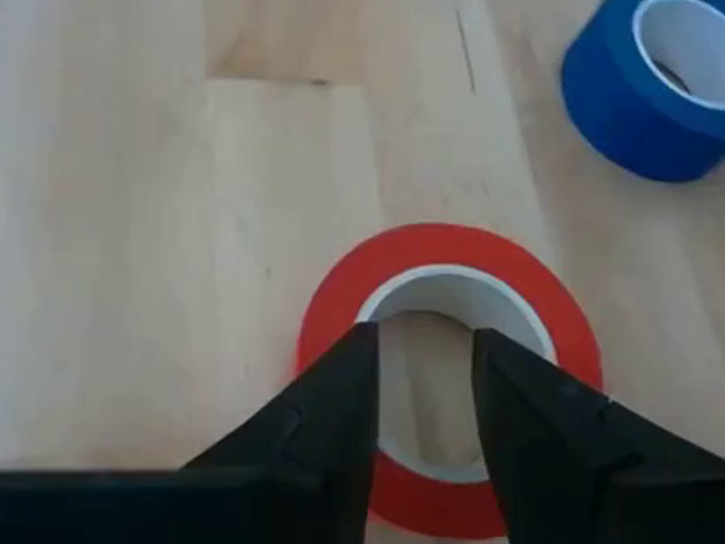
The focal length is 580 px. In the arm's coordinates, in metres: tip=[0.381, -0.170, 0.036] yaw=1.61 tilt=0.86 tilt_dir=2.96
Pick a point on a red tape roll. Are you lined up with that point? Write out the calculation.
Red tape roll: pixel (441, 509)
Going straight down, the gripper lands at: (389, 384)
Gap right in the image ≈ 0.005 m
Gap up in the image ≈ -0.027 m
Image right, in the arm's axes = (cos(yaw), sin(yaw)) = (cos(1.61), sin(1.61)) = (-0.039, 0.999)
Image up, in the arm's axes = (-sin(yaw), cos(yaw)) = (-0.999, -0.039)
Move = gap right * image right + gap up * image up = 0.005 * (-0.039, 0.999) + (-0.027) * (-0.999, -0.039) = (0.027, 0.006) m
New position = tip + move = (0.381, -0.170) + (0.027, 0.006) = (0.408, -0.164) m
Length of the move = sqrt(0.027^2 + 0.006^2) = 0.028 m
Lined up (within 0.02 m)? 0.028 >= 0.02, so no
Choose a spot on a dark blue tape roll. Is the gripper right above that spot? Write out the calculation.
Dark blue tape roll: pixel (665, 128)
Going straight down, the gripper lands at: (389, 384)
Gap right in the image ≈ 0.072 m
Gap up in the image ≈ 0.068 m
Image right, in the arm's axes = (cos(yaw), sin(yaw)) = (cos(1.61), sin(1.61)) = (-0.039, 0.999)
Image up, in the arm's axes = (-sin(yaw), cos(yaw)) = (-0.999, -0.039)
Move = gap right * image right + gap up * image up = 0.072 * (-0.039, 0.999) + 0.068 * (-0.999, -0.039) = (-0.071, 0.069) m
New position = tip + move = (0.381, -0.170) + (-0.071, 0.069) = (0.310, -0.101) m
Length of the move = sqrt((-0.071)^2 + 0.069^2) = 0.099 m
Lined up (within 0.02 m)? 0.099 >= 0.02, so no
